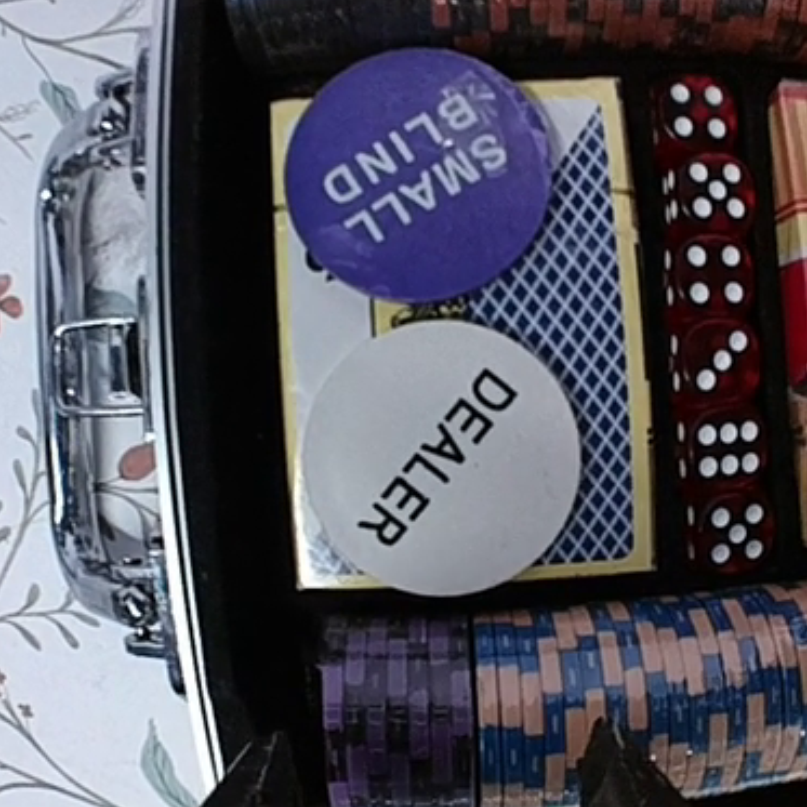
The gripper, to aim squarely at the dice at (697, 113), must move in the image up.
In this image, the dice at (697, 113) sits on the gripper's right.
